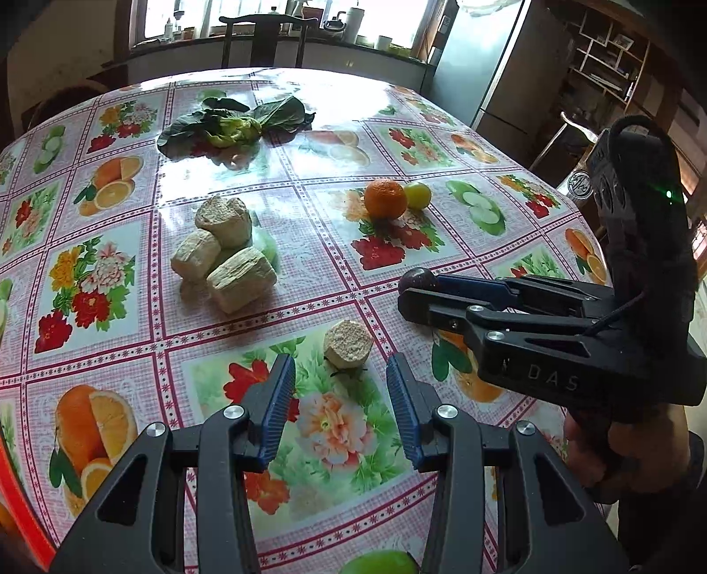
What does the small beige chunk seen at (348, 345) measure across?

Approximately 2.5 cm.

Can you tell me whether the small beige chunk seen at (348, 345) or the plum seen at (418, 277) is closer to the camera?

The small beige chunk.

